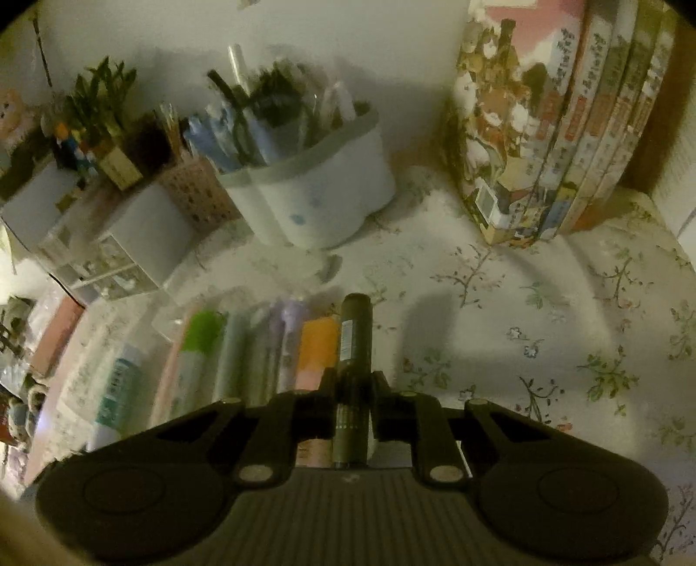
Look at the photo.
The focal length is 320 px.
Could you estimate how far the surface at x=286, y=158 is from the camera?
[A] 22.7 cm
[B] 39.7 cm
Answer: [A] 22.7 cm
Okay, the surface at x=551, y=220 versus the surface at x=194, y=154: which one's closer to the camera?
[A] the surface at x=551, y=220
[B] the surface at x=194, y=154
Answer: [A] the surface at x=551, y=220
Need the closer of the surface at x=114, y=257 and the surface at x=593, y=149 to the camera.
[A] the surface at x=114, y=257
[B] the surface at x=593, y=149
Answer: [B] the surface at x=593, y=149
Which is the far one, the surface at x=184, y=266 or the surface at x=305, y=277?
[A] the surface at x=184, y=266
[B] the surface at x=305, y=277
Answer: [A] the surface at x=184, y=266
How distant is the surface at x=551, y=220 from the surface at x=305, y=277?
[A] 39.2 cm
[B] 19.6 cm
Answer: [B] 19.6 cm
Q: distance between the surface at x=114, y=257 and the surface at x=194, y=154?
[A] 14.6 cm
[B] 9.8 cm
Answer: [A] 14.6 cm
